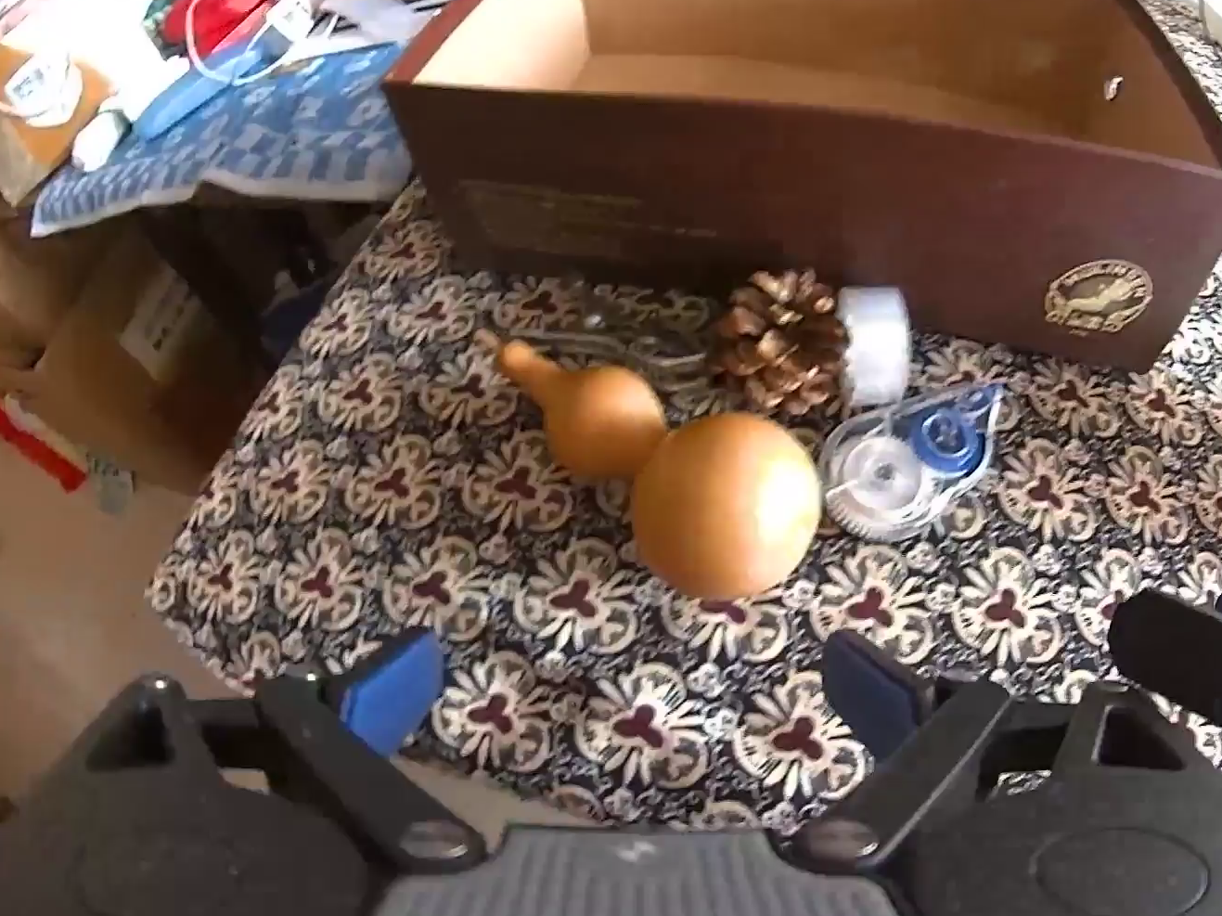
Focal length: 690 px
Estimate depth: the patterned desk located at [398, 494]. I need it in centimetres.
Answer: 25.1 cm.
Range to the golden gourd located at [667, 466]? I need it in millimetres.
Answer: 190 mm.
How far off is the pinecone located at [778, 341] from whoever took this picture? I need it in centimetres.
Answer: 22.5 cm.
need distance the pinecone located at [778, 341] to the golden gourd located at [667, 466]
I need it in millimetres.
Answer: 67 mm.
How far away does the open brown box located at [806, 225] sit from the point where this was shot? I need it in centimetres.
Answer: 21.5 cm.
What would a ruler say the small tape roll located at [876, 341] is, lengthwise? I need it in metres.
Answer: 0.041 m.
